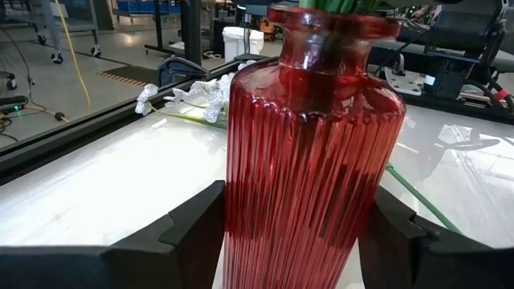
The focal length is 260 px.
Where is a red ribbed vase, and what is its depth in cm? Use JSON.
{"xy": [309, 160], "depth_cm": 7.1}
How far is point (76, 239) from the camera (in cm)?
15.3
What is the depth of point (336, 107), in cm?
6.9
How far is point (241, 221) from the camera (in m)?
0.09
